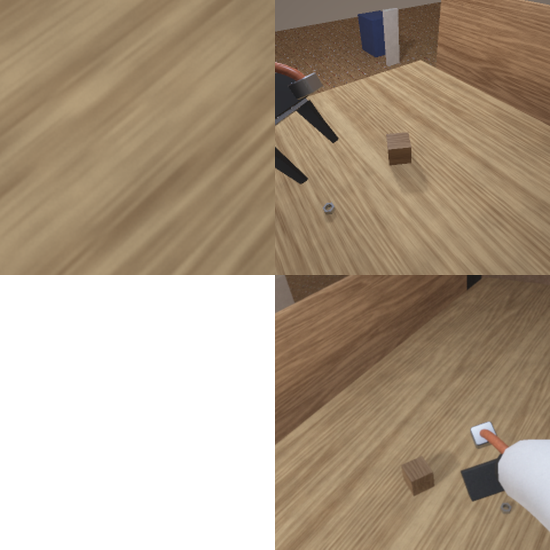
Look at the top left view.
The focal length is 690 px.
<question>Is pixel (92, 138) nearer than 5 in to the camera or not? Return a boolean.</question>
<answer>False</answer>
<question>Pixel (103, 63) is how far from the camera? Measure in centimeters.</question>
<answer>Approx. 27.3 cm.</answer>
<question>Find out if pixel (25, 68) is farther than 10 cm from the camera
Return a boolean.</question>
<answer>True</answer>
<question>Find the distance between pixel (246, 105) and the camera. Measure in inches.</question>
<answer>Approx. 11.1 in.</answer>
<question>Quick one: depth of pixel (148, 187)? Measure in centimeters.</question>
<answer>Approx. 25.3 cm.</answer>
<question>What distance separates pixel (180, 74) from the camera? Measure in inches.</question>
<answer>Approx. 11.0 in.</answer>
